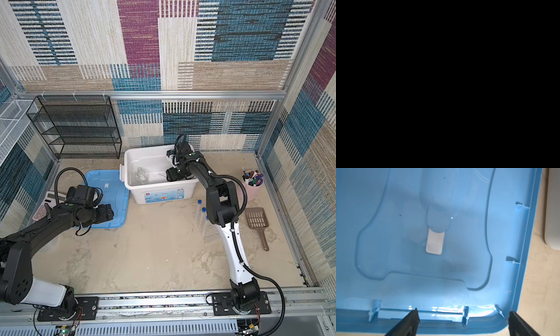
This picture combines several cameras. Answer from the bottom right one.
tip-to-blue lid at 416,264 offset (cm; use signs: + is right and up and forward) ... -5.3, 2.6, 4.6
